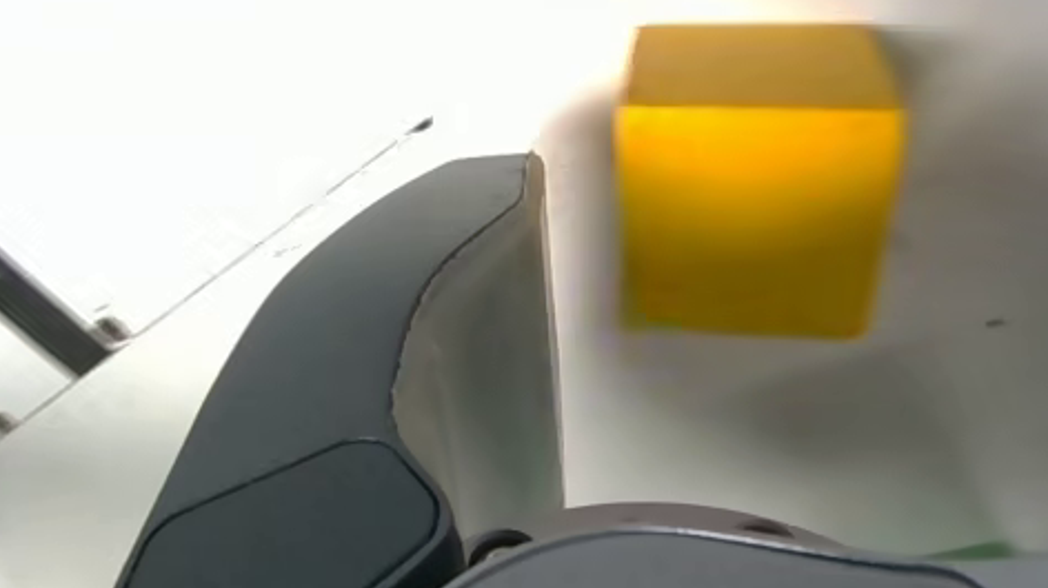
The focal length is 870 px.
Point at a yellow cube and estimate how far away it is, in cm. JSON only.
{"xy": [760, 180], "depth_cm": 12.7}
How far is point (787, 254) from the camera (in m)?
0.13
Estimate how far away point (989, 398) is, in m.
0.19
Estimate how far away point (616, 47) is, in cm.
16.2
